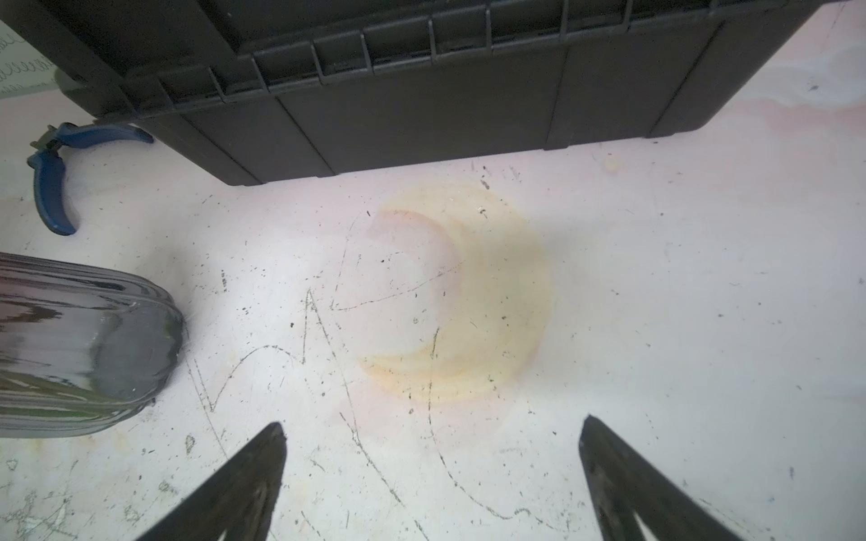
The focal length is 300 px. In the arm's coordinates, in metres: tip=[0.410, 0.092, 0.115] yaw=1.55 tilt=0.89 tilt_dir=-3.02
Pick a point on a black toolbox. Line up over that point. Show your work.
Black toolbox: pixel (421, 94)
Going straight down, the gripper lands at: (457, 423)
Error right in the image ~ -0.009 m
Error up in the image ~ 0.164 m
Image right, in the arm's axes = (cos(yaw), sin(yaw)) = (cos(1.55), sin(1.55)) = (0.021, 1.000)
Image up, in the arm's axes = (-sin(yaw), cos(yaw)) = (-1.000, 0.021)
Move = error right * image right + error up * image up = -0.009 * (0.021, 1.000) + 0.164 * (-1.000, 0.021) = (-0.164, -0.006) m
New position = tip + move = (0.410, 0.092) + (-0.164, -0.006) = (0.246, 0.086) m
Distance to move = sqrt((-0.164)**2 + (-0.006)**2) = 0.164 m
Lined up already (within 0.02 m)? 0.164 >= 0.02, so no
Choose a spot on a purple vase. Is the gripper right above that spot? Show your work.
Purple vase: pixel (71, 346)
Going straight down, the gripper lands at: (457, 423)
Error right in the image ~ -0.212 m
Error up in the image ~ 0.036 m
Image right, in the arm's axes = (cos(yaw), sin(yaw)) = (cos(1.55), sin(1.55)) = (0.021, 1.000)
Image up, in the arm's axes = (-sin(yaw), cos(yaw)) = (-1.000, 0.021)
Move = error right * image right + error up * image up = -0.212 * (0.021, 1.000) + 0.036 * (-1.000, 0.021) = (-0.040, -0.211) m
New position = tip + move = (0.410, 0.092) + (-0.040, -0.211) = (0.370, -0.119) m
Distance to move = sqrt((-0.040)**2 + (-0.211)**2) = 0.215 m
Lined up (within 0.02 m)? 0.215 >= 0.02, so no
